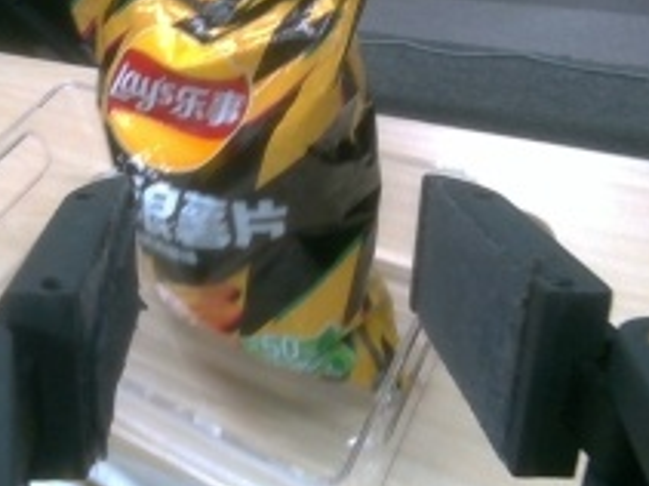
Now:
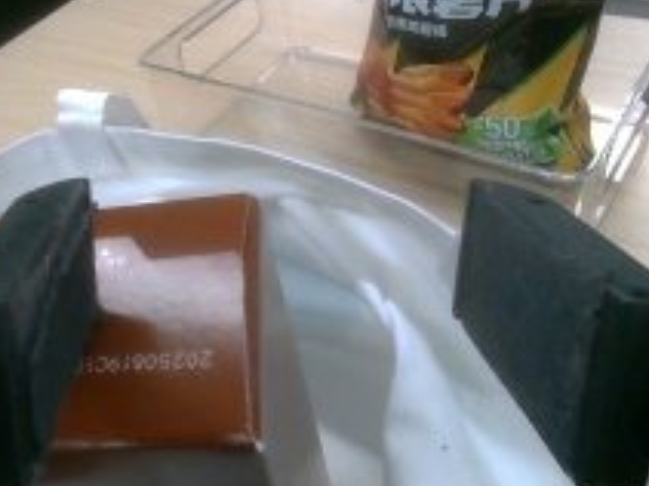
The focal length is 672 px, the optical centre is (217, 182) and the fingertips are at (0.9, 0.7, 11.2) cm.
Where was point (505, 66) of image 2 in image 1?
[274, 284]
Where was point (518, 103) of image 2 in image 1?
[293, 323]
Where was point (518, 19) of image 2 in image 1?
[275, 245]
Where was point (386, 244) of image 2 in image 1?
out of view
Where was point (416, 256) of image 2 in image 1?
out of view
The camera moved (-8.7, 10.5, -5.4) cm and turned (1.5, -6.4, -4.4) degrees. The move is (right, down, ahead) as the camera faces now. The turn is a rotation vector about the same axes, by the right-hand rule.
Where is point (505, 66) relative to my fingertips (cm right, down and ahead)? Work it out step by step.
Same point in image 1: (274, 284)
Lens distortion: small
With the camera's turn undone = (274, 284) rotated by (-1.5, 6.4, 4.4) degrees = (342, 311)
Shift in y = 311 - 66 = 245 px
Pixels from centre = 311 - 182 = 129 px
Depth = (focal length · move down - pixels from centre · move ahead) / shift = (672 · 10.5 - 129 · (-5.4)) / 245 = (7056 - (-696.6)) / 245 = 7752.6 / 245 = 31.6 cm
Right of the camera = (x - centre x) · depth / focal length = (505 - 217) · 31.6 / 672 = 13.5 cm
Down from the camera = (y - centre y) · depth / focal length = (66 - 182) · 31.6 / 672 = -5.5 cm
Offset = (right, down, depth) - fingertips = (13.5, -5.5, 31.6) - (0.9, 0.7, 11.2) = (12.6, -6.2, 20.4) cm
Between the fingers? no
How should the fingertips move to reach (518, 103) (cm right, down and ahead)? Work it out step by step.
Same point in image 1: (293, 323)
Lens distortion: small
With the camera's turn undone = (293, 323) rotated by (-1.5, 6.4, 4.4) degrees = (359, 353)
Shift in y = 353 - 103 = 250 px
Pixels from centre = 353 - 182 = 171 px
Depth = (focal length · move down - pixels from centre · move ahead) / shift = (672 · 10.5 - 171 · (-5.4)) / 250 = (7056 - (-923.4)) / 250 = 7979.4 / 250 = 31.9 cm
Right of the camera = (x - centre x) · depth / focal length = (518 - 217) · 31.9 / 672 = 14.3 cm
Down from the camera = (y - centre y) · depth / focal length = (103 - 182) · 31.9 / 672 = -3.8 cm
Offset = (right, down, depth) - fingertips = (14.3, -3.8, 31.9) - (0.9, 0.7, 11.2) = (13.4, -4.5, 20.7) cm
Between the fingers? no
